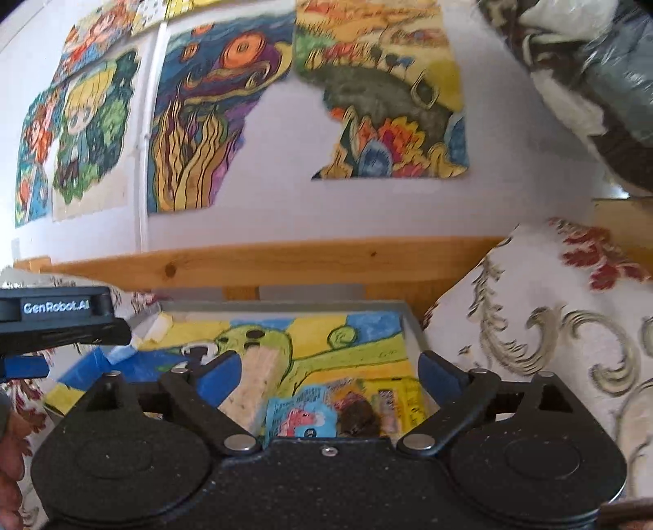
[INFO] the surface at (220, 198) z-depth: 447 millimetres
[INFO] the surface at (175, 222) camera depth: 456 millimetres
[INFO] measured depth of the surface at (228, 263): 394 millimetres
[INFO] the surface at (143, 78) z-depth: 410 millimetres
